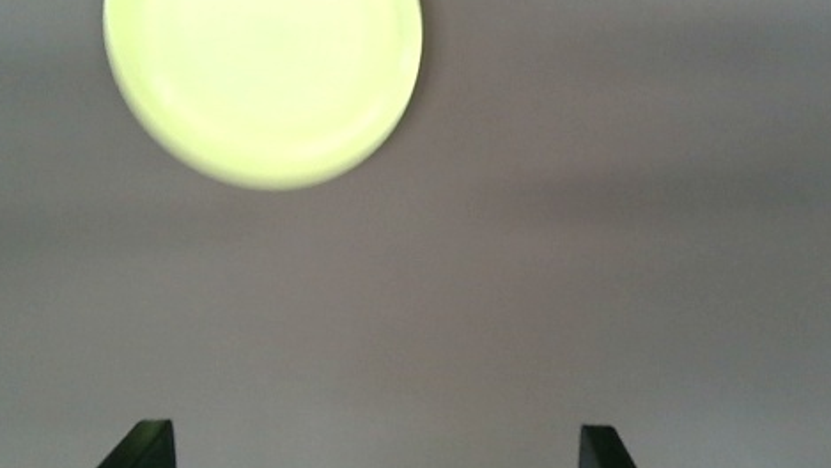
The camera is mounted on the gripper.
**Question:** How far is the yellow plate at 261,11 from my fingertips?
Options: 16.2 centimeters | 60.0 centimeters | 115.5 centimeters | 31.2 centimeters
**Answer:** 31.2 centimeters

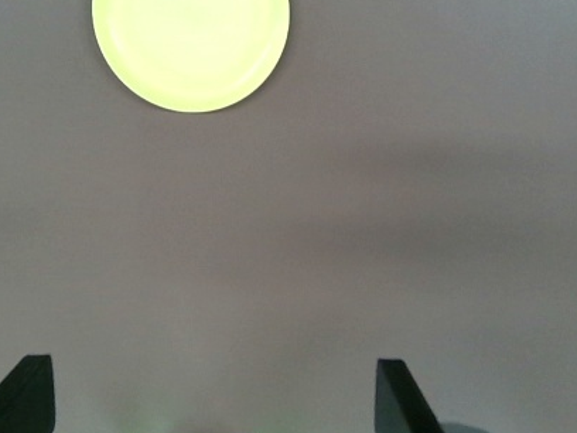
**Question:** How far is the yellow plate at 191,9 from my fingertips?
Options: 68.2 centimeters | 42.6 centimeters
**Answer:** 42.6 centimeters

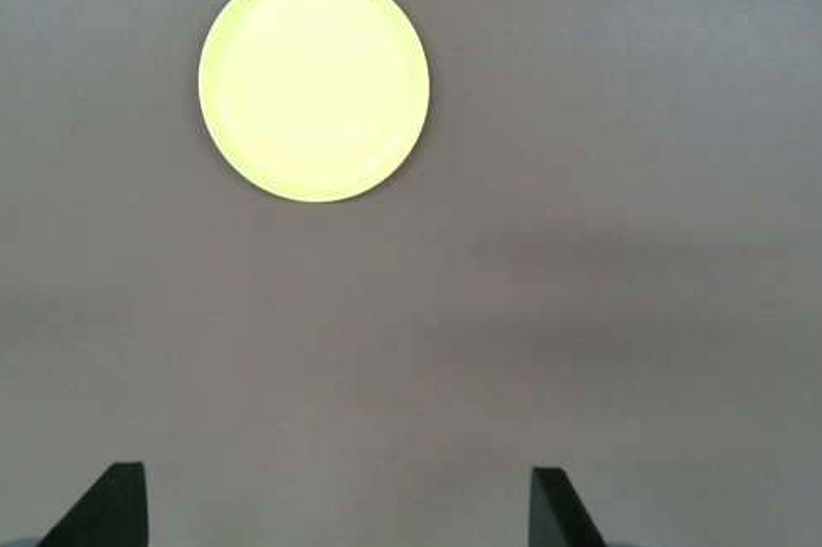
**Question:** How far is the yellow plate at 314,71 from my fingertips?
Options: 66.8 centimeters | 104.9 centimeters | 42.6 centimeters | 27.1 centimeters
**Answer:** 42.6 centimeters

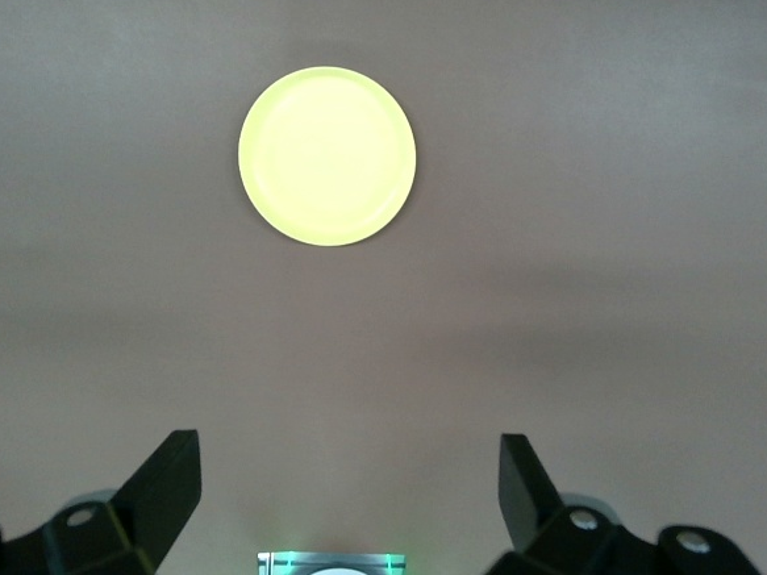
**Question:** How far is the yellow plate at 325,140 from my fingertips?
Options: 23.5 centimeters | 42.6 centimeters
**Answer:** 42.6 centimeters

